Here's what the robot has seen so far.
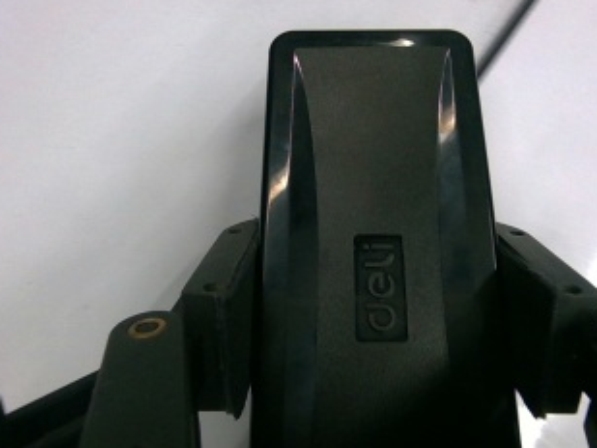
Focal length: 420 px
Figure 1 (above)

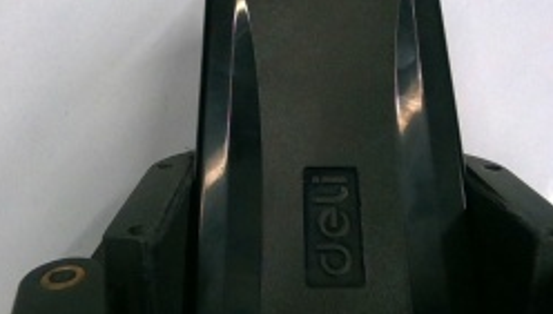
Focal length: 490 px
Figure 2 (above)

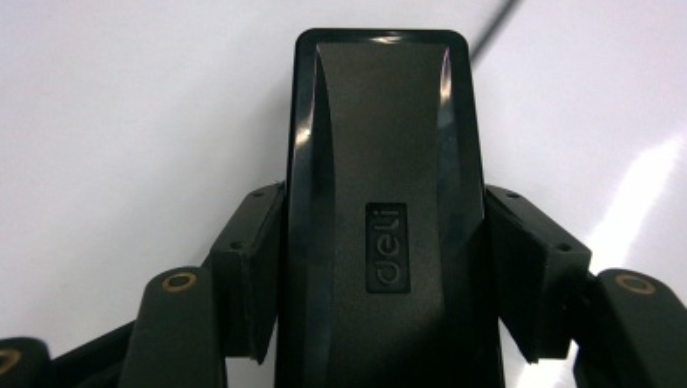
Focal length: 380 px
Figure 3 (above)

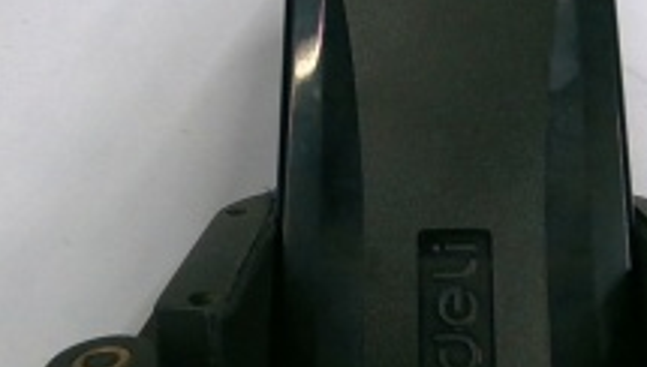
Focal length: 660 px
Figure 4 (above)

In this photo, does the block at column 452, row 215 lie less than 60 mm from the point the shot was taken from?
no

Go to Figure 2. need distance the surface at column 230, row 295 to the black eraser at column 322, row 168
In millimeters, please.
about 25 mm

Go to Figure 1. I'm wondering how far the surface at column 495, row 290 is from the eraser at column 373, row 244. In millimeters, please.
about 23 mm

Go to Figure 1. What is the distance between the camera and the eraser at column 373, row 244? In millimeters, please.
about 76 mm

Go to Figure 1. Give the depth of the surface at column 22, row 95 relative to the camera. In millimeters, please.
about 145 mm

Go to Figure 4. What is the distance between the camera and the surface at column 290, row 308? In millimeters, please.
about 81 mm

